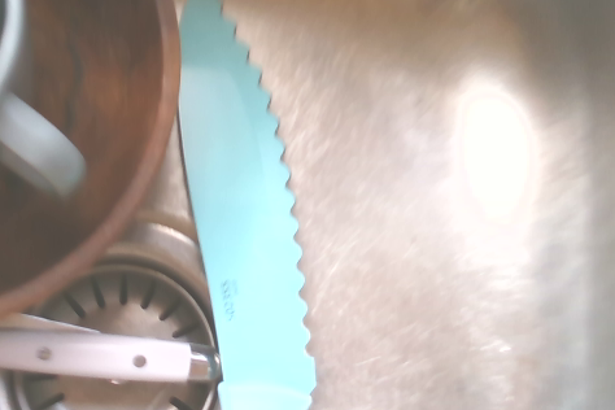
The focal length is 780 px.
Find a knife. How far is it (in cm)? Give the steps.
Location: (248, 265)
Edge pixels: (202, 255), (294, 242)
Apparent size = sqrt((294 - 202)^2 + (255 - 242)^2) = 93 px
Physical size: about 3.6 cm
Depth = focal length * physical size / apparent size = 780 * 3.6 / 93 = 30.2 cm
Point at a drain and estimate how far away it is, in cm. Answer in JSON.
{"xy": [109, 408], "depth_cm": 29.9}
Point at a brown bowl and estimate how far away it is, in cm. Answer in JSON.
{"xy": [109, 148], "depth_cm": 27.7}
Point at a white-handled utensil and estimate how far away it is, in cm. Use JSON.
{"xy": [97, 356], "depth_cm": 28.4}
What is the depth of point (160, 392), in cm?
30.1
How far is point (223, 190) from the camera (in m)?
0.302
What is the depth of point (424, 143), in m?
0.308
